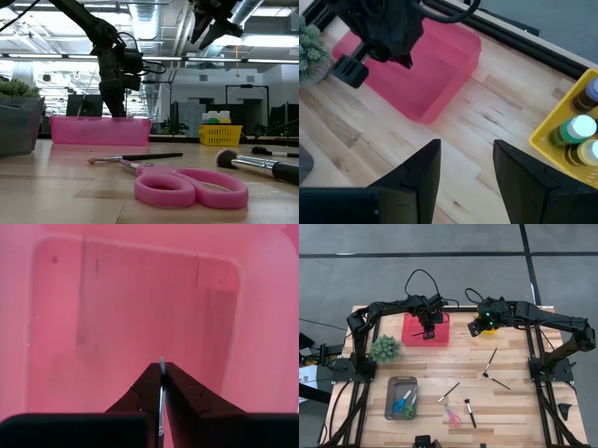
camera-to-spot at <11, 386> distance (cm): 16
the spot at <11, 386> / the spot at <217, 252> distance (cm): 20
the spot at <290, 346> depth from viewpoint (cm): 18
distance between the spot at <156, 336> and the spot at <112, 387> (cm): 6
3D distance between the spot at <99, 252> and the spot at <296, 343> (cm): 18
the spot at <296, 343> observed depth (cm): 18
